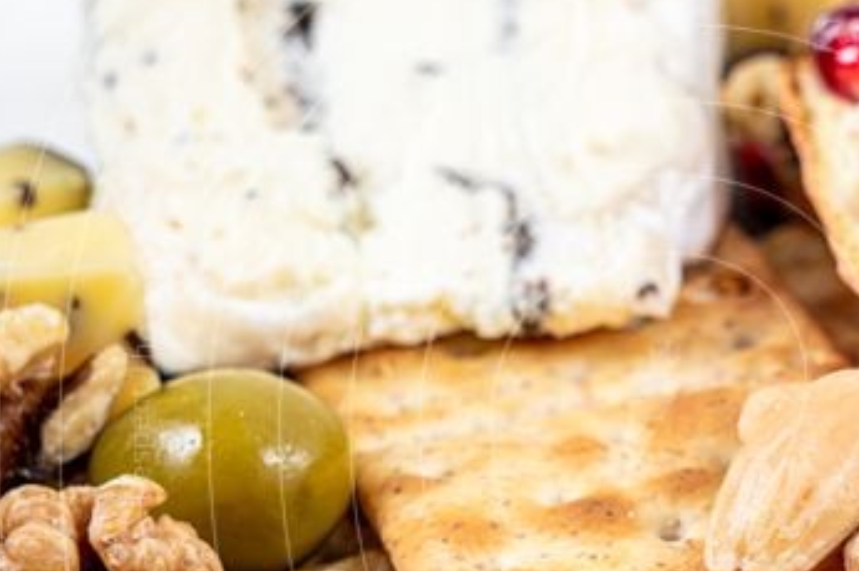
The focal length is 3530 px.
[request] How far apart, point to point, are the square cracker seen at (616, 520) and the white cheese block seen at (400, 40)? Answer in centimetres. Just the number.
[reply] 5.8
